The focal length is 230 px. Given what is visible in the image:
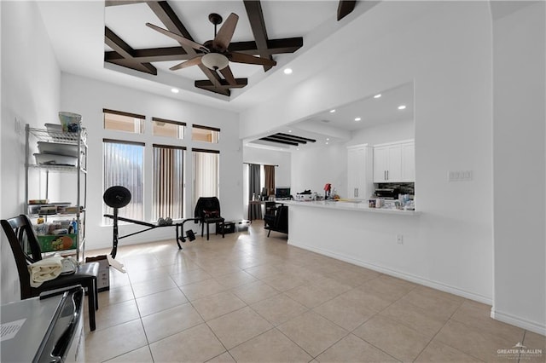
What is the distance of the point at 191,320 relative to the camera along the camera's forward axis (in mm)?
2100

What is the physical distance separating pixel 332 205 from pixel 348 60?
2347 millimetres

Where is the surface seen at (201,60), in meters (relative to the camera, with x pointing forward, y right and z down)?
(3.27, -1.03, -1.75)

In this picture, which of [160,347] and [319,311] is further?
[319,311]

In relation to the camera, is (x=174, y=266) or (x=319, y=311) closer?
(x=319, y=311)

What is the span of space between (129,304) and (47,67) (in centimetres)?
339

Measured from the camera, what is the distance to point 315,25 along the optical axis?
332cm

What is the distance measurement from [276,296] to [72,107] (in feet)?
16.3

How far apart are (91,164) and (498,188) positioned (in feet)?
20.1

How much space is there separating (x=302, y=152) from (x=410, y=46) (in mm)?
6408

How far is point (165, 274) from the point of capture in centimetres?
317

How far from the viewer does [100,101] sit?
14.9 ft

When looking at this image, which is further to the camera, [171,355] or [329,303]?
[329,303]

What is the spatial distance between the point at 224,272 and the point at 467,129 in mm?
3479

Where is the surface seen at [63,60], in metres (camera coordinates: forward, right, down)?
(3.78, -3.48, -2.02)

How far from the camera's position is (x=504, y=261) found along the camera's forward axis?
209cm

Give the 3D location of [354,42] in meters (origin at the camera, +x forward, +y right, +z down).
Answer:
(3.30, 1.18, -2.03)

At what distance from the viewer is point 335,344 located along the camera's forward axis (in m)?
1.79

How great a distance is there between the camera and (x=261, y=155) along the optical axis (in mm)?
9203

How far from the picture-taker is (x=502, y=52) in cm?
212

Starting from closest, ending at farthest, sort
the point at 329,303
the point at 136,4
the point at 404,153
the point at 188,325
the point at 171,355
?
the point at 171,355 < the point at 188,325 < the point at 329,303 < the point at 136,4 < the point at 404,153

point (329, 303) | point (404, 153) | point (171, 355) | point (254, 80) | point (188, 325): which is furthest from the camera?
point (404, 153)

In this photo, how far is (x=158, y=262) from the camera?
3668 mm
